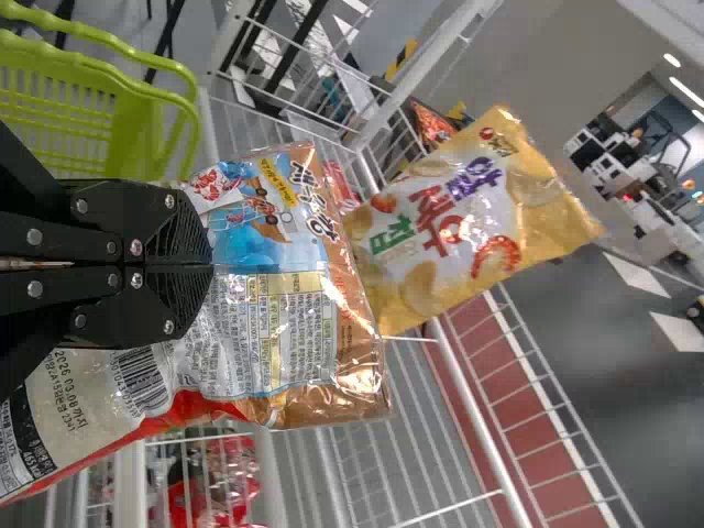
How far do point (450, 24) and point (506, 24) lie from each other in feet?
5.151

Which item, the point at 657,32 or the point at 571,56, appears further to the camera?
the point at 571,56

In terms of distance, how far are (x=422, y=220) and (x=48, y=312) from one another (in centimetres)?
37.1

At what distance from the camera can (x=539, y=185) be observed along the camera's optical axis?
40.8cm

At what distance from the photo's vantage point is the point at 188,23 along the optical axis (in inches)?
103.28

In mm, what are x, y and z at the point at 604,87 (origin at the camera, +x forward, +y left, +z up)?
(2108, -1214, 857)

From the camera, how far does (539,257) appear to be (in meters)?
0.401

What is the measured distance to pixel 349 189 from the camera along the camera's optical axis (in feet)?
2.005

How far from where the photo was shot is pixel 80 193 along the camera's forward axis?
0.103m

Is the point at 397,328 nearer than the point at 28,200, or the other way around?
the point at 28,200

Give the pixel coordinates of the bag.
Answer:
(275, 319)

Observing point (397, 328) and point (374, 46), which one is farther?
point (374, 46)

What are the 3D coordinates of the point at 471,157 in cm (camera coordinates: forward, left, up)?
(44.4, -11.7, 10.7)

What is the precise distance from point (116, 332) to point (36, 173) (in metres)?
0.043

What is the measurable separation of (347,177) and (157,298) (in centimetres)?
54.1

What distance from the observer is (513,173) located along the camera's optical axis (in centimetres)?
41.7

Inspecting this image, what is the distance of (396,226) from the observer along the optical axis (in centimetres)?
46.2

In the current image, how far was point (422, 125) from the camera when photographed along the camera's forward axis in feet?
4.779
